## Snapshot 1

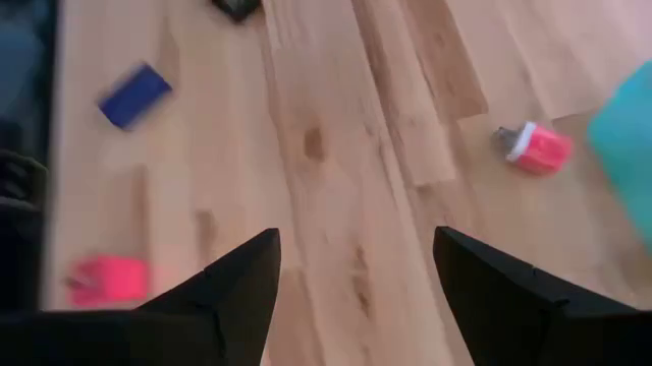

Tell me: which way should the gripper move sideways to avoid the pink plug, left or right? Left.
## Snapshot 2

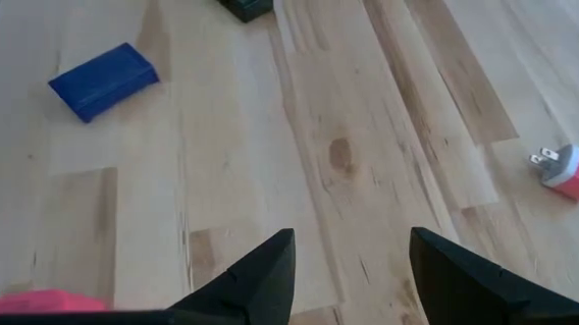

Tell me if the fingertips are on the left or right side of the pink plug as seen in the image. Left.
